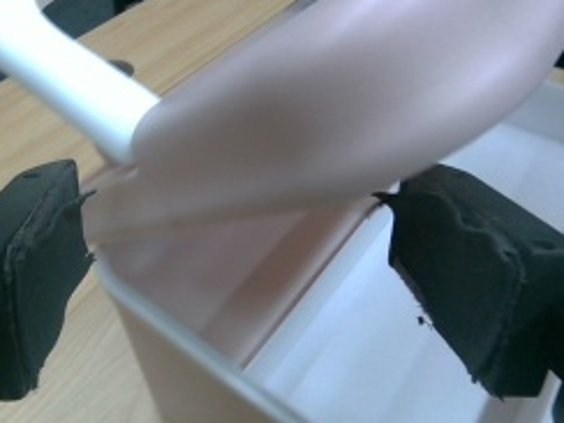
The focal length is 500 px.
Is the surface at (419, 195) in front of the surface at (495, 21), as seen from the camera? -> nope
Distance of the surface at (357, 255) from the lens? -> 20.9 centimeters
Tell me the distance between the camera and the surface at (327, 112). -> 7.8 centimeters
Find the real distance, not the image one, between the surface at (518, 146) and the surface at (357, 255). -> 12.0 centimeters
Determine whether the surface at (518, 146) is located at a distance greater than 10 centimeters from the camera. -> yep
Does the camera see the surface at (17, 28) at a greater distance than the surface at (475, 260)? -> yep
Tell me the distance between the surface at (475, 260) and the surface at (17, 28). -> 11.5 centimeters
